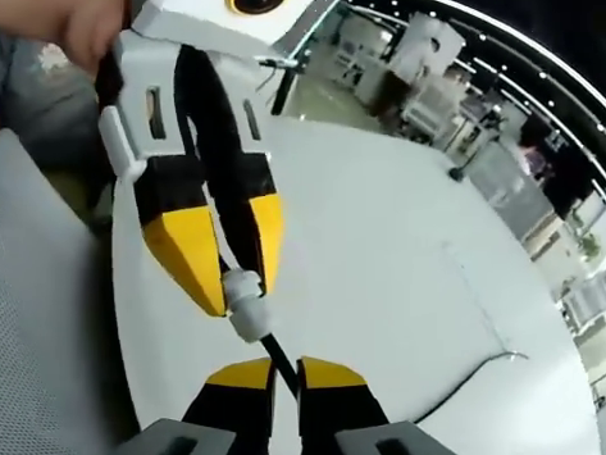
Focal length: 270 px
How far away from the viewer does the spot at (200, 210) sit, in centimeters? 10.1 cm
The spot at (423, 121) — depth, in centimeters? 273.4 cm
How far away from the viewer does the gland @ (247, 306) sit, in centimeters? 11.2 cm
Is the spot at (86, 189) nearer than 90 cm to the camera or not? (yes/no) yes
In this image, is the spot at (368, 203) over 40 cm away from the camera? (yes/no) yes
